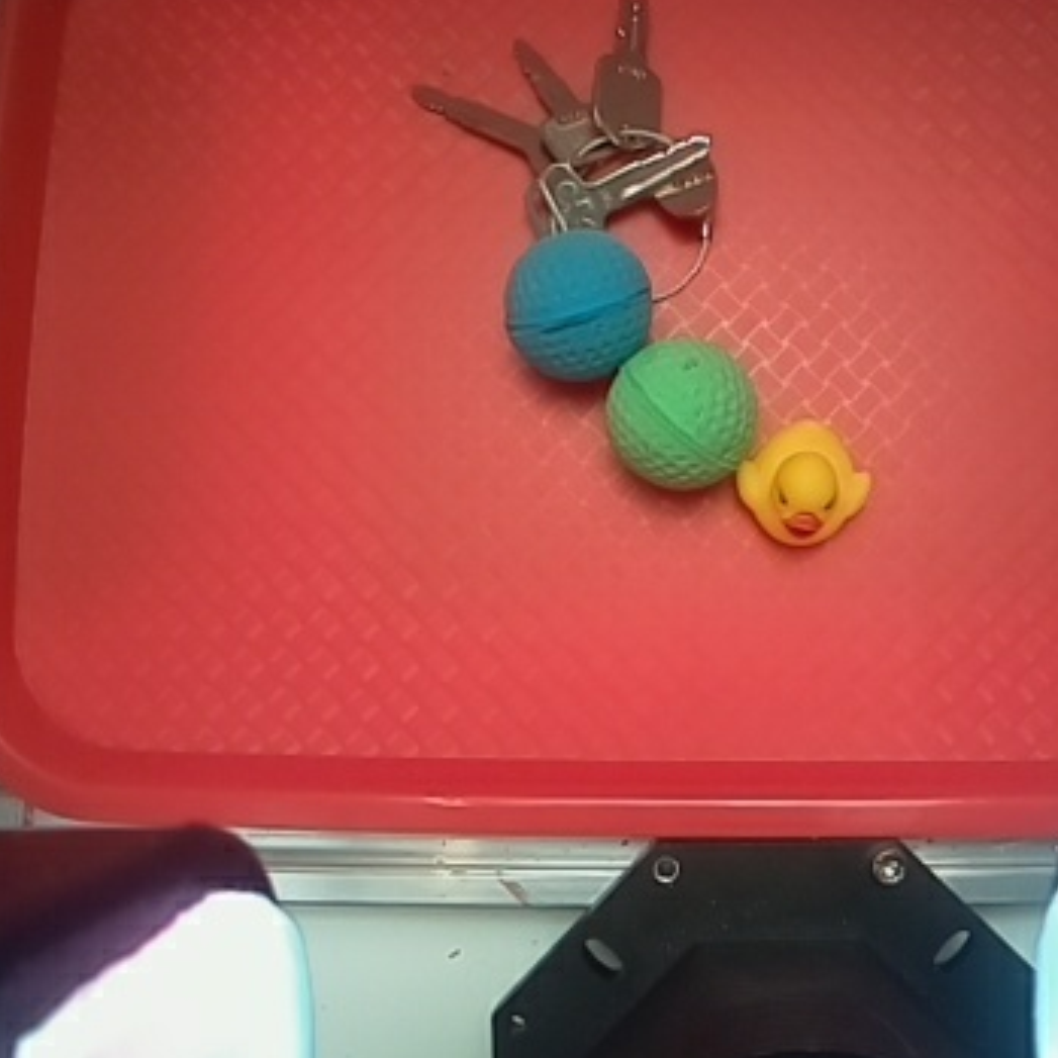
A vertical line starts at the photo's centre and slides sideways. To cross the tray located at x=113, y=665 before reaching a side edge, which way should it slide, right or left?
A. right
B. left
B
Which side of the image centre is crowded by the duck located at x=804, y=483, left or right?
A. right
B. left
A
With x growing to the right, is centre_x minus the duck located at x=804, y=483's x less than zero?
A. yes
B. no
A
